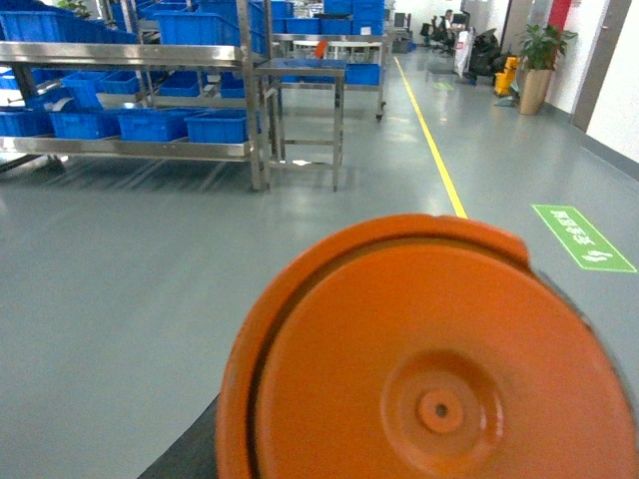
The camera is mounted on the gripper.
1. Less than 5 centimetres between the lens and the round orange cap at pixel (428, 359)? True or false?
False.
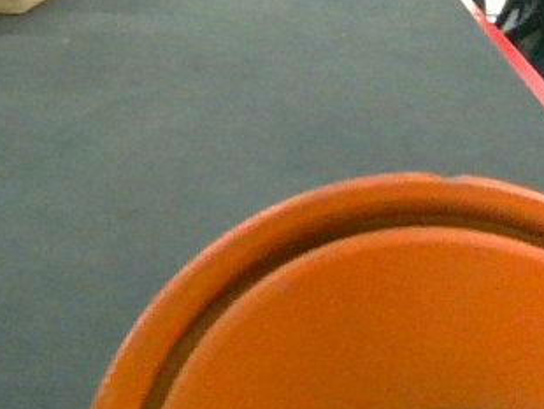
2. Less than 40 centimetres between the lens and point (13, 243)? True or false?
False.
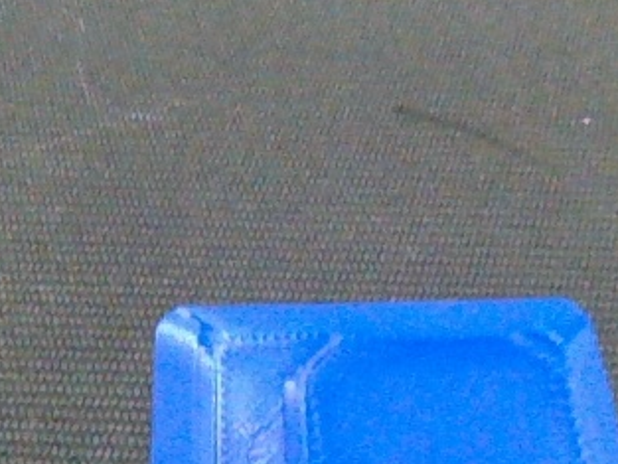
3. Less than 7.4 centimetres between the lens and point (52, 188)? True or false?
False.
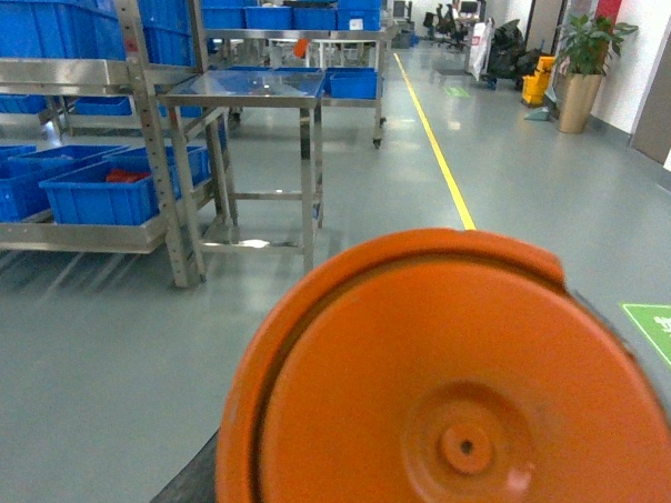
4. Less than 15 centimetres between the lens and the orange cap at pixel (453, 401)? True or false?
True.
